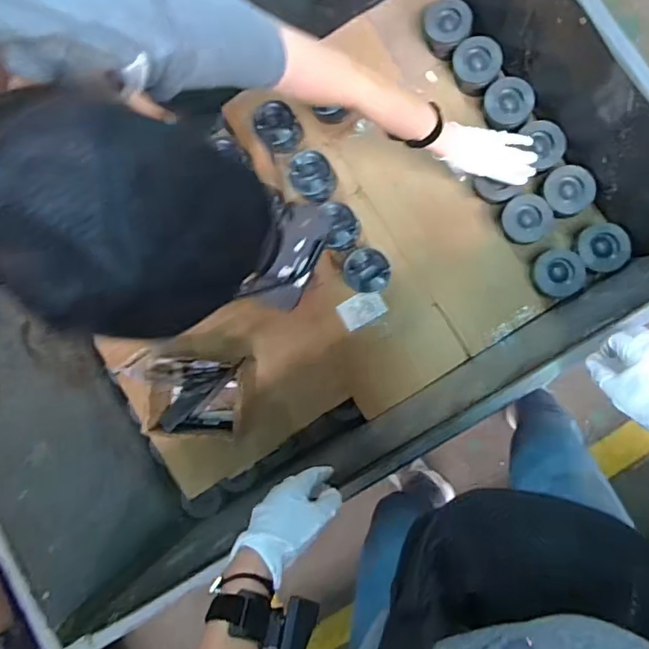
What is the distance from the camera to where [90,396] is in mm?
1137

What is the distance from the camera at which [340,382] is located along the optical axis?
3.647ft

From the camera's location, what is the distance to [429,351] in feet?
3.434

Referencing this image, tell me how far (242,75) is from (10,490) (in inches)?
28.89

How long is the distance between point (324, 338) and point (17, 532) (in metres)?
0.583

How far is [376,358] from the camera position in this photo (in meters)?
1.081

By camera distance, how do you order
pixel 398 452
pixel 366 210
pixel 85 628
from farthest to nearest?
pixel 366 210 → pixel 85 628 → pixel 398 452

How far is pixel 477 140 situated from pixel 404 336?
40.0 centimetres

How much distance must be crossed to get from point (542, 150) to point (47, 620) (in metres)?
1.069

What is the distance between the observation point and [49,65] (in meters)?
0.400

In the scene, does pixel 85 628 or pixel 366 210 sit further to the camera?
pixel 366 210

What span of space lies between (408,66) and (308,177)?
0.310m

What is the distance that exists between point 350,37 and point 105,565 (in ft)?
3.522

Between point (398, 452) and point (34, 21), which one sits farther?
point (398, 452)

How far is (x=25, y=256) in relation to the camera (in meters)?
0.335

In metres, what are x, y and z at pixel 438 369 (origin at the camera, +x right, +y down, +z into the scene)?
(0.226, 0.085, 1.044)

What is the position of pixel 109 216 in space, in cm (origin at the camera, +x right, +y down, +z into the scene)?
(-12.7, -6.6, 32.5)

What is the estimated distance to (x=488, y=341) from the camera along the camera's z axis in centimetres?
106.3

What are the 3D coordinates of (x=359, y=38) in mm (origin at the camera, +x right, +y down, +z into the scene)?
(73, -583, 1029)

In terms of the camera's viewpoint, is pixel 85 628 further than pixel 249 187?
Yes

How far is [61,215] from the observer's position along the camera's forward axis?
0.324 m

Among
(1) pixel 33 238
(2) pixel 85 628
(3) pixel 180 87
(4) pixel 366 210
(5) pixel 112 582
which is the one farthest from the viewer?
(4) pixel 366 210

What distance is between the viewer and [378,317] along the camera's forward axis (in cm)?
107.3
